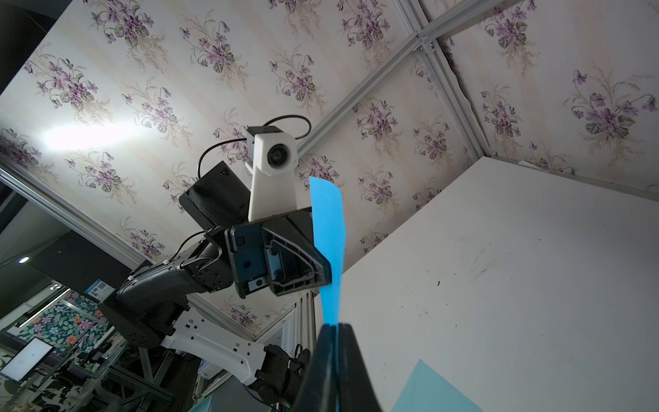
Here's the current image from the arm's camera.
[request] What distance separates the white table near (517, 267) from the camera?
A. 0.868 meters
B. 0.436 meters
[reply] B
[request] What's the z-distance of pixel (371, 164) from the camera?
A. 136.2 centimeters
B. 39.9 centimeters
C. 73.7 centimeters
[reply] C
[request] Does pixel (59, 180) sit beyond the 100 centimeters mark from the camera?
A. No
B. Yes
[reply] A
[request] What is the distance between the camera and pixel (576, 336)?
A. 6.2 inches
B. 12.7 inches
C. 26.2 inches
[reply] B
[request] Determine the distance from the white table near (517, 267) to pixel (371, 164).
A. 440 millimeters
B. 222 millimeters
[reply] A
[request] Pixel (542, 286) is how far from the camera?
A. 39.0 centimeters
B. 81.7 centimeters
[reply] A
